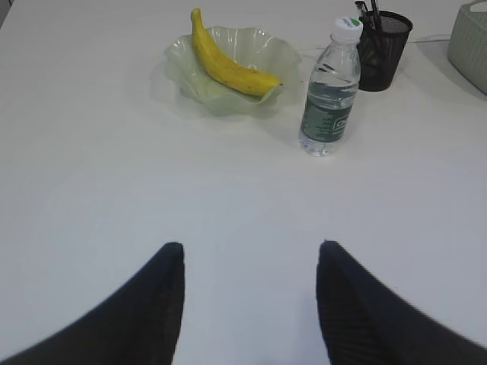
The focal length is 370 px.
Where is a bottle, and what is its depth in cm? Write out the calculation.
Position in the image: (335, 76)
Endpoints: (319, 156), (347, 17)
Size in the image = √((347 − 319)² + (156 − 17)²) = 142 px
Real size ≈ 17.9 cm
Depth = focal length × real size ÷ size in the image = 370 × 17.9 ÷ 142 = 46.6 cm
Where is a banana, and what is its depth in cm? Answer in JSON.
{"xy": [254, 83], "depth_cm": 57.4}
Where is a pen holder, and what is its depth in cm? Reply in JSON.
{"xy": [381, 47], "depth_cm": 58.5}
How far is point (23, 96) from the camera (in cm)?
58.0
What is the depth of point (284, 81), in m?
0.58
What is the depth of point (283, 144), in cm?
53.4
